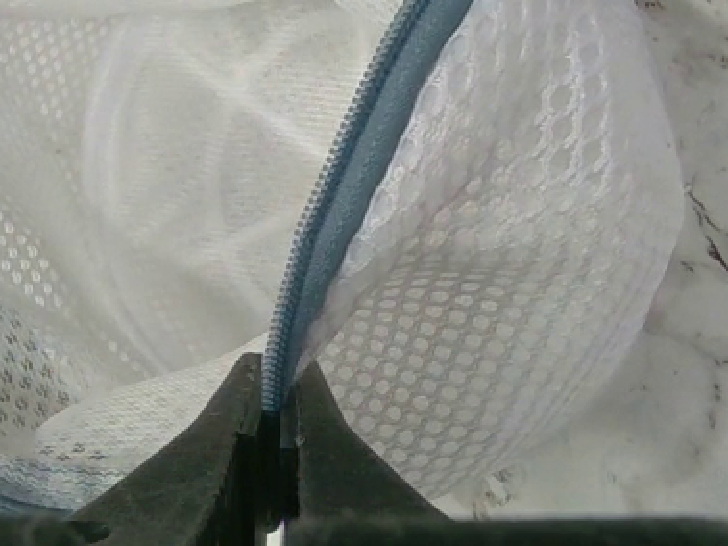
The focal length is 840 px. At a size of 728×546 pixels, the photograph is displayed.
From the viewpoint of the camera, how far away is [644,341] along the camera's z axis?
19.0 centimetres

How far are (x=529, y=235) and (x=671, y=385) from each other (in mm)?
69

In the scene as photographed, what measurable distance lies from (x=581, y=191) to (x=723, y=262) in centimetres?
5.6

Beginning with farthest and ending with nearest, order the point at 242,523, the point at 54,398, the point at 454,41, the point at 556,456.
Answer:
the point at 556,456
the point at 54,398
the point at 454,41
the point at 242,523

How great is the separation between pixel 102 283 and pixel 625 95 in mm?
132

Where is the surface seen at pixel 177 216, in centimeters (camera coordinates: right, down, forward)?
(-5.0, -1.5, 22.1)

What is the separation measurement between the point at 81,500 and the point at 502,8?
0.12 meters

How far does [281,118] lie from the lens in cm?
21.6

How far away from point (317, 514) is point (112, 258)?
149 millimetres

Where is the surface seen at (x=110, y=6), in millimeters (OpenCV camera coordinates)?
(-64, -67, 204)

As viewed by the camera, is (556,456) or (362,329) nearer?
(362,329)

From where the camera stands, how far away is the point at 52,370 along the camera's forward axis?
0.19 meters

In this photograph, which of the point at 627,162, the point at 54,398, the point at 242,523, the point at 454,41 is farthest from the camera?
the point at 54,398

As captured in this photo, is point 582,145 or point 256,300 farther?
point 256,300

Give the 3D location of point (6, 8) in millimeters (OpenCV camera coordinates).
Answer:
(-85, -63, 192)

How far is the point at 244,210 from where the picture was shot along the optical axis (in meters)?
0.22

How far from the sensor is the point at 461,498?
222mm

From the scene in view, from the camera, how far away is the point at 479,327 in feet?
0.48

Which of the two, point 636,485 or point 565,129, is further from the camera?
point 636,485

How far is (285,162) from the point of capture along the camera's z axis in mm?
217

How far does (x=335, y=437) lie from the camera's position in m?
0.10

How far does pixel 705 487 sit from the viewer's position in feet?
0.61

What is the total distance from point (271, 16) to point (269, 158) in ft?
0.12
